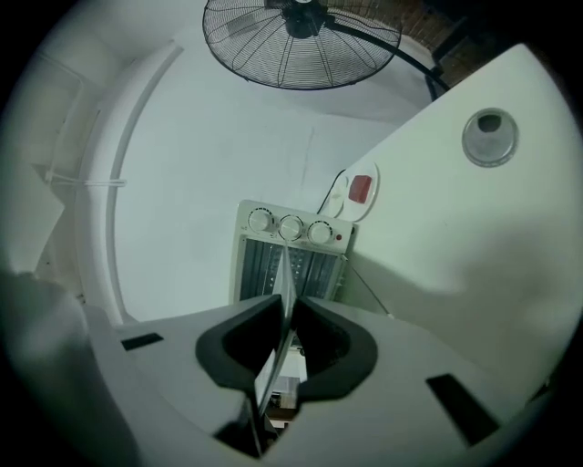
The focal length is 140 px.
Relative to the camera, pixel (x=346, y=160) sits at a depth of 0.53 meters.
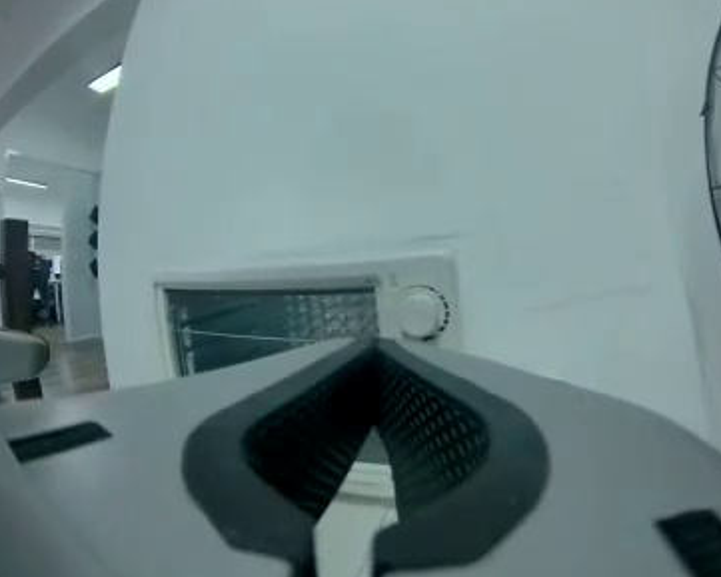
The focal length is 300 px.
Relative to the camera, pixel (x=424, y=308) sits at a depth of 0.28 meters.
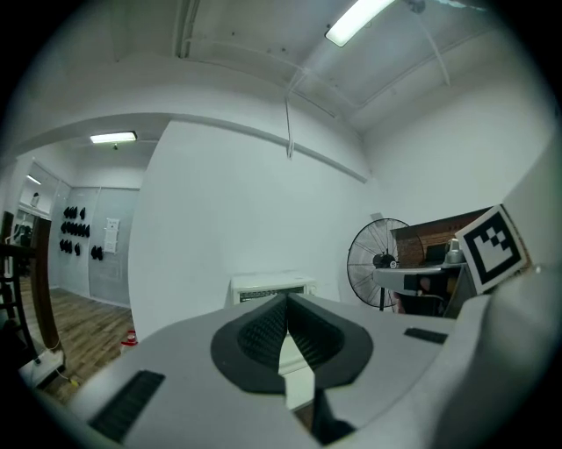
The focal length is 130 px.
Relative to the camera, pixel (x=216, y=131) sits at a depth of 0.81 meters.
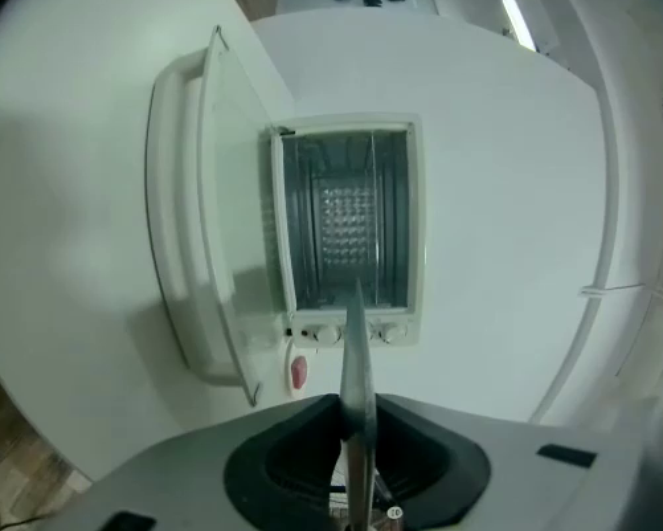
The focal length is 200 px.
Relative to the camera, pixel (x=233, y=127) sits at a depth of 0.23 meters.
